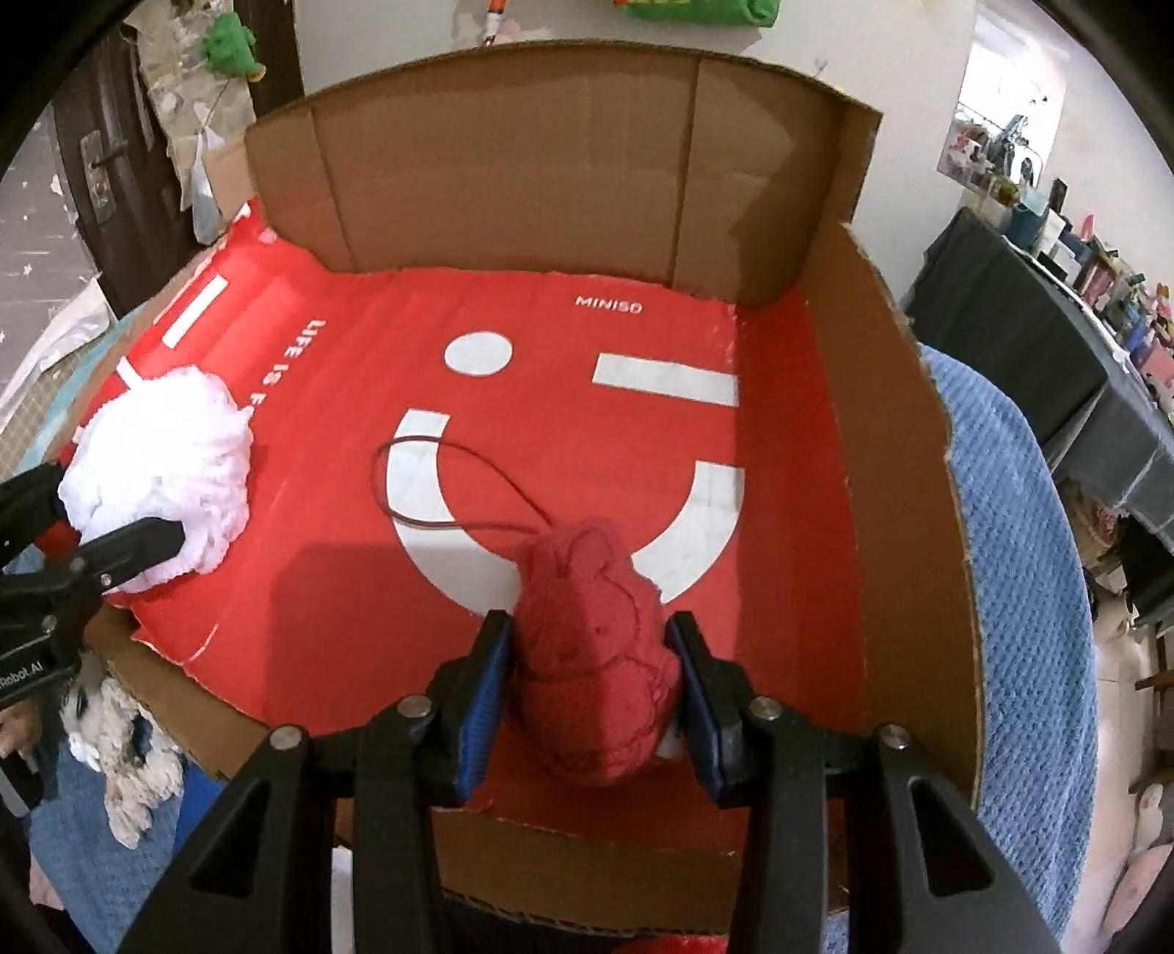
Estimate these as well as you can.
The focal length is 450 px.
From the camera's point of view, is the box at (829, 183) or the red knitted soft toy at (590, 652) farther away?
box
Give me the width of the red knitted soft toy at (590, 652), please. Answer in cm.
3.6
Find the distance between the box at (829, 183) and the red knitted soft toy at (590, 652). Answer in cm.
22.2
